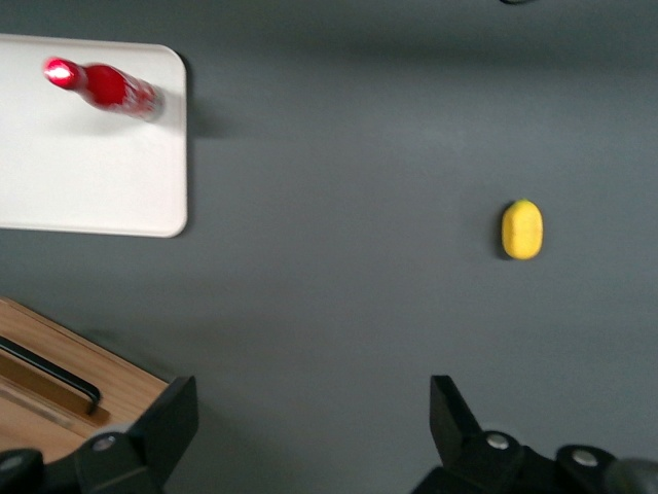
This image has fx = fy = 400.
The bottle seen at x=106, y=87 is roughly 4.6 centimetres across.
